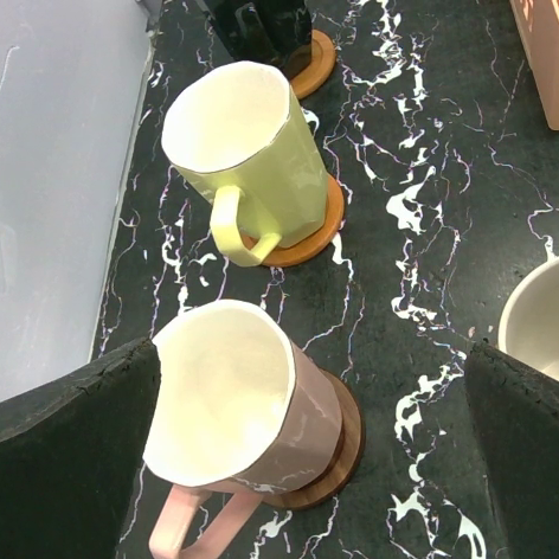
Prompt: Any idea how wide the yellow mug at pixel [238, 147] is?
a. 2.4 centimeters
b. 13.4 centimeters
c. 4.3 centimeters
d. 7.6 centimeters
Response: d.

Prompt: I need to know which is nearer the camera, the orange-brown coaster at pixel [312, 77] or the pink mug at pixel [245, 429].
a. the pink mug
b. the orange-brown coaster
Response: a.

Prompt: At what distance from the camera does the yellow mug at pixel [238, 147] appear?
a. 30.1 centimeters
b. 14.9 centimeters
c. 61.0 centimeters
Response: a.

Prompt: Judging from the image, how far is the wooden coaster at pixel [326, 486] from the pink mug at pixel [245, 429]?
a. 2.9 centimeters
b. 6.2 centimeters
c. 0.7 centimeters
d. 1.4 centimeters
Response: b.

